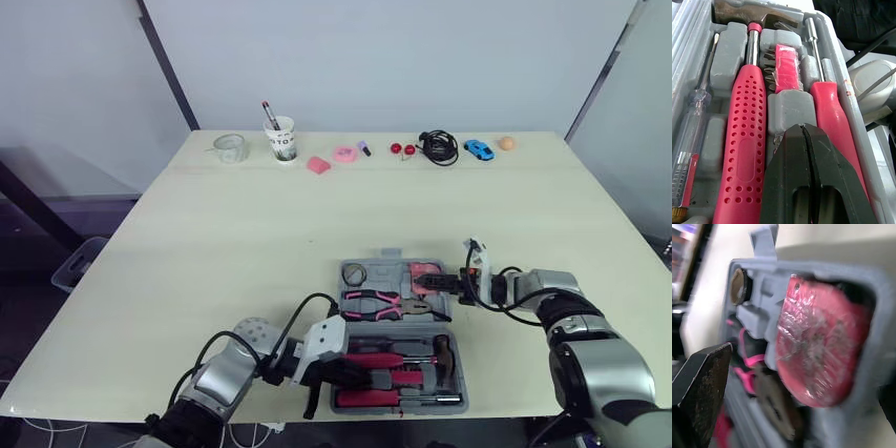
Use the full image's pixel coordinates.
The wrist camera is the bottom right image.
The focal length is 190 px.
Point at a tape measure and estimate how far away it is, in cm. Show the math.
Pixel: (821, 351)
Edge pixels: (801, 402), (834, 286)
Apparent span = sqrt((834 - 801)**2 + (402 - 286)**2) = 121 px
Physical span ~ 5.2 cm
Distance from the camera = focal length * physical span / apparent span = 190 * 5.2 / 121 = 8.2 cm
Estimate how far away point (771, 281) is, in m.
0.14
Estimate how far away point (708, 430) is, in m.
0.07
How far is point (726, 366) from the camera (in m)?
0.10
